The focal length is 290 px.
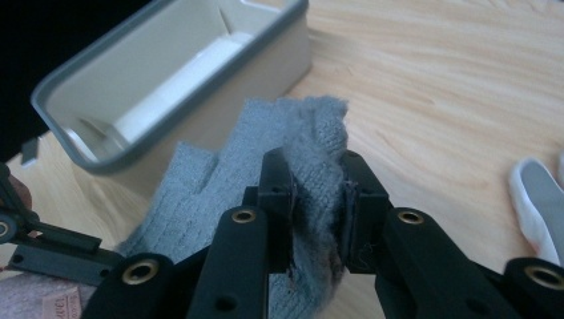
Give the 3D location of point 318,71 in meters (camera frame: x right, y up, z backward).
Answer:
(0.044, 0.105, -0.343)

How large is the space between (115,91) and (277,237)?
14.53 inches

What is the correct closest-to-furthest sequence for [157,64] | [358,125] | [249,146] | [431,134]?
[249,146], [431,134], [358,125], [157,64]

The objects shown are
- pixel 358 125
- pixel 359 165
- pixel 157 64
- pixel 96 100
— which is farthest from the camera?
pixel 157 64

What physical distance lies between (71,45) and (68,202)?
14.92 inches

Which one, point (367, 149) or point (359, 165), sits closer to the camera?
point (359, 165)

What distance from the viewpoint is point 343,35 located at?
0.369m

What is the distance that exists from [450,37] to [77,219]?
452mm

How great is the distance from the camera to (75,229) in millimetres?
300

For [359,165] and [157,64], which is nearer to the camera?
[359,165]

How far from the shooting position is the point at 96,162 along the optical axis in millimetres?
216

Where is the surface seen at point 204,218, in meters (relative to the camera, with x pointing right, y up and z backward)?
(-0.031, -0.024, -0.116)

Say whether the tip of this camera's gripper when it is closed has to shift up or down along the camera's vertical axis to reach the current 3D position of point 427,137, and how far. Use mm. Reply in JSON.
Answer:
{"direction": "up", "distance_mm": 26}

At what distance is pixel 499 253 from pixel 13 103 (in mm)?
736

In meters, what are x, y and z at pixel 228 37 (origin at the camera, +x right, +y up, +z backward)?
(-0.079, 0.180, -0.428)

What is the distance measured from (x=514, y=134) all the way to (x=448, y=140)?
1.95 inches

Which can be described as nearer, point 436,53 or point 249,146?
point 249,146

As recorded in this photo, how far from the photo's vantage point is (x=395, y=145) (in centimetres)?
26.1

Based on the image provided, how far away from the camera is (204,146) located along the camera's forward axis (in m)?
0.274

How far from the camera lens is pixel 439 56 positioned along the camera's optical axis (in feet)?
1.011

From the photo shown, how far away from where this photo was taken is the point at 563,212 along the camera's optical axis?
0.177 m

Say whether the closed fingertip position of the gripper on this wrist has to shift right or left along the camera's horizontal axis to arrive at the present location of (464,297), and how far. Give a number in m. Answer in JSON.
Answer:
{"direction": "right", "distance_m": 0.021}

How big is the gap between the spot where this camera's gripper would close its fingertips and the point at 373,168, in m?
0.160

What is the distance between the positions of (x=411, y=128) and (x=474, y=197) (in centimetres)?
8.0

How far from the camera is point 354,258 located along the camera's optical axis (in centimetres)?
7.8

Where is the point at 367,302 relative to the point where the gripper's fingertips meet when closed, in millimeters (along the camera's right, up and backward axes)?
(51, -92, -86)

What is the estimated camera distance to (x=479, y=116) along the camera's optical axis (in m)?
0.256
